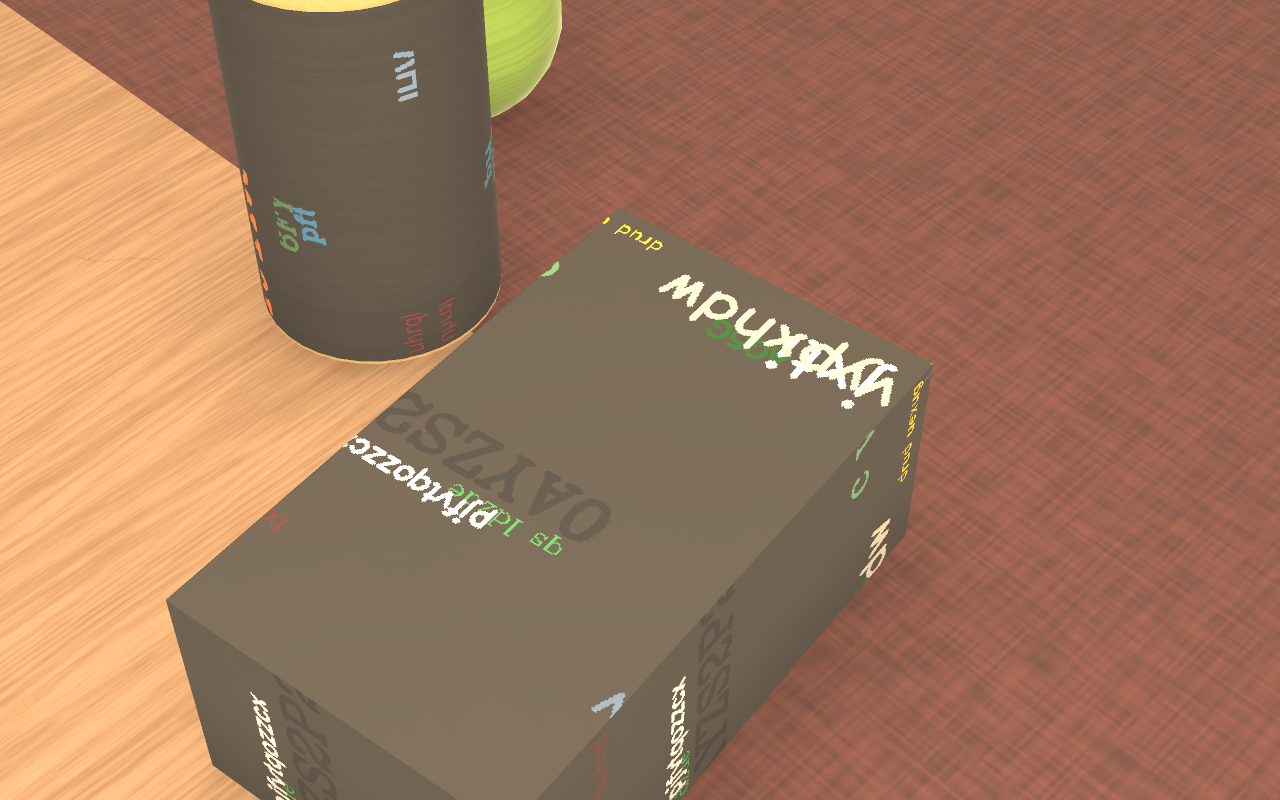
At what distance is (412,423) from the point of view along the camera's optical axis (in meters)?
0.428

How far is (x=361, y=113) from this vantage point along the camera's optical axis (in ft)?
1.514

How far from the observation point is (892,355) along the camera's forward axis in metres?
0.443

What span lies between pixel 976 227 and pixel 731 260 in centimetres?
7.3

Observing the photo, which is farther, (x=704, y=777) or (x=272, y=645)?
(x=704, y=777)

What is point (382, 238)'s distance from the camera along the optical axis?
1.609ft

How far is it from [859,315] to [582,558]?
6.68 inches

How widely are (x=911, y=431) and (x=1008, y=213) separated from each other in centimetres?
14.5

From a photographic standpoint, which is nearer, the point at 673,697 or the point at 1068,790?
the point at 673,697

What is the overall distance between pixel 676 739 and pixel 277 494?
0.453ft

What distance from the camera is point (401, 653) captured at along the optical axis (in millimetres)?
385

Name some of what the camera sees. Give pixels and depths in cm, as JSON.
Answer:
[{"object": "box", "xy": [563, 544], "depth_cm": 40.4}]

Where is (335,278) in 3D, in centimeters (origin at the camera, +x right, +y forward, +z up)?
(-7.8, 50.0, 3.1)

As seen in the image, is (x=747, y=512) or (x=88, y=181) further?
(x=88, y=181)

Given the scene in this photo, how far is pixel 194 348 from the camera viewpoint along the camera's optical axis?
532mm

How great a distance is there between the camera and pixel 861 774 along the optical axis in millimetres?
441

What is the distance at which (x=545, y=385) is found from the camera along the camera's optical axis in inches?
17.17

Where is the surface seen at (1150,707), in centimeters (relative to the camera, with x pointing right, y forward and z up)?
(11.9, 45.4, -7.2)
